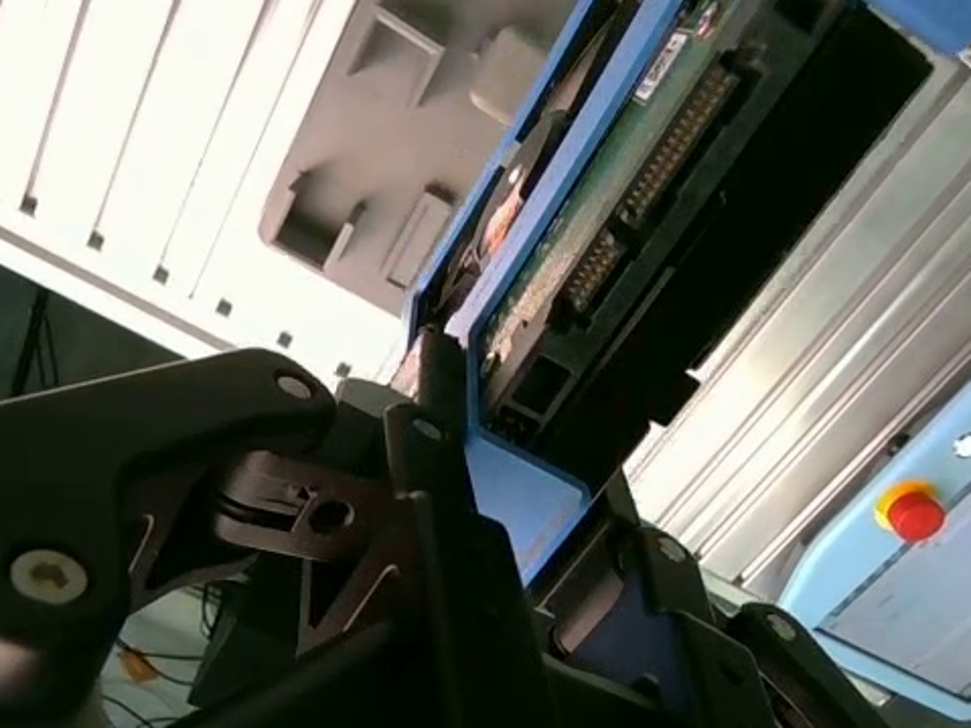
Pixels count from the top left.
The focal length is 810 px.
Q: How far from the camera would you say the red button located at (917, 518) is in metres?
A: 0.469 meters
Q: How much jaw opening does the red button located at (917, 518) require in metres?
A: 0.029 meters
